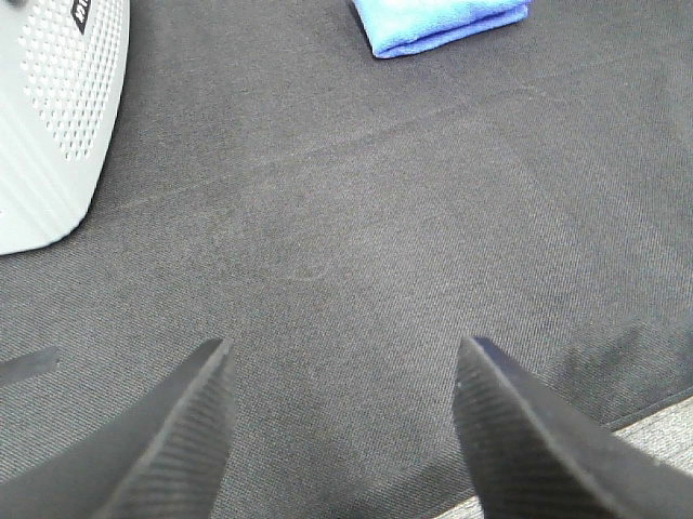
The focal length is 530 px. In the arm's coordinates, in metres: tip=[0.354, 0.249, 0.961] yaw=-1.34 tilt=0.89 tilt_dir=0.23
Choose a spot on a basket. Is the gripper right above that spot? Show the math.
Basket: pixel (53, 119)
Where the gripper would land: (331, 481)
Offset right in the picture ≈ -0.186 m
Offset up in the picture ≈ 0.209 m
Picture right, in the arm's axes = (cos(yaw), sin(yaw)) = (cos(-1.34), sin(-1.34)) = (0.229, -0.973)
Picture up, in the arm's axes = (-sin(yaw), cos(yaw)) = (0.973, 0.229)
Move = offset right × picture right + offset up × picture up = -0.186 × (0.229, -0.973) + 0.209 × (0.973, 0.229) = (0.161, 0.229) m
Goal = tip + move = (0.354, 0.249) + (0.161, 0.229) = (0.515, 0.478) m
Length of the move = √(0.161² + 0.229²) = 0.280 m
Lined up (within 0.02 m)? 0.280 ≥ 0.02, so no
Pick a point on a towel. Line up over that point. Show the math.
Towel: pixel (439, 25)
Where the gripper would land: (331, 481)
Offset right in the picture ≈ 0.092 m
Offset up in the picture ≈ 0.384 m
Picture right, in the arm's axes = (cos(yaw), sin(yaw)) = (cos(-1.34), sin(-1.34)) = (0.229, -0.973)
Picture up, in the arm's axes = (-sin(yaw), cos(yaw)) = (0.973, 0.229)
Move = offset right × picture right + offset up × picture up = 0.092 × (0.229, -0.973) + 0.384 × (0.973, 0.229) = (0.395, -0.002) m
Goal = tip + move = (0.354, 0.249) + (0.395, -0.002) = (0.749, 0.247) m
Length of the move = √(0.395² + (-0.002)²) = 0.395 m
Already lined up (within 0.02 m)? 0.395 ≥ 0.02, so no
